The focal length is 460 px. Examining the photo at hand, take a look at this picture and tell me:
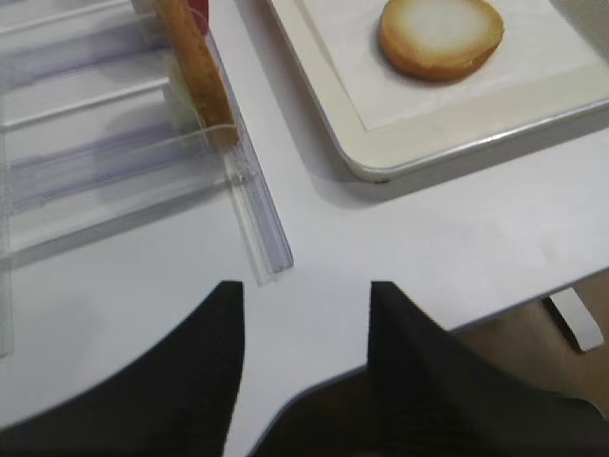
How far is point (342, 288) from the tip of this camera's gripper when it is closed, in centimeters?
17.4

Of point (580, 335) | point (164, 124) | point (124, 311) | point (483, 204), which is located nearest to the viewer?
point (124, 311)

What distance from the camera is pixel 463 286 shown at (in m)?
0.29

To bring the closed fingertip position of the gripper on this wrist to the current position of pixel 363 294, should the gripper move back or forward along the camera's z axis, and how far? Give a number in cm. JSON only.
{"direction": "forward", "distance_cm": 16.8}

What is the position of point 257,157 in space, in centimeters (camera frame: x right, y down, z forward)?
(-3.5, -3.6, 34.2)

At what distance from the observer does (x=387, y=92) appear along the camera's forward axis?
14.35 inches

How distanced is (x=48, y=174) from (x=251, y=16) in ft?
0.70

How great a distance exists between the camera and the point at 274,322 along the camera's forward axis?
0.928 ft

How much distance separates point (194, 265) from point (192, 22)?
147 millimetres

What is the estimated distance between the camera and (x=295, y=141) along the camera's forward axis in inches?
13.67

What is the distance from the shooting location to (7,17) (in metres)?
0.42

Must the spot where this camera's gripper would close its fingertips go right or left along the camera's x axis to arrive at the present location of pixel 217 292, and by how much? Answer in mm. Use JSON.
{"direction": "left", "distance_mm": 21}

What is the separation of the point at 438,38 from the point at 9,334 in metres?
0.36

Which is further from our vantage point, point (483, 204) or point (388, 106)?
point (388, 106)

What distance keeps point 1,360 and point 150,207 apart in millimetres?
124

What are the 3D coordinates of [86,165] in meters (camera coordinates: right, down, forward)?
(-0.159, -0.030, 0.341)

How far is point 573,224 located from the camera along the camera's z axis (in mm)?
309

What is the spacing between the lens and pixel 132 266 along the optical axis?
0.30m

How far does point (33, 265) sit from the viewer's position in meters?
0.30

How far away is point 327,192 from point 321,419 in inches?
5.67

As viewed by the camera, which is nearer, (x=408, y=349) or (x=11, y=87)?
(x=408, y=349)

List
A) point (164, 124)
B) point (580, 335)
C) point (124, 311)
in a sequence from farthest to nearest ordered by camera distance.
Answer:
point (580, 335) > point (164, 124) > point (124, 311)

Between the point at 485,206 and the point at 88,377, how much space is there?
0.27 m

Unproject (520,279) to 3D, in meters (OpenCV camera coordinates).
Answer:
(0.133, 0.045, 0.292)

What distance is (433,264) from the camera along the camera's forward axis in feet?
0.98

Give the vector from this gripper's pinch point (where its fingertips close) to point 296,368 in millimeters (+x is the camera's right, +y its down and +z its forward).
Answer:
(-6, 65, 148)

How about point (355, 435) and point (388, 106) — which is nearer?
point (355, 435)
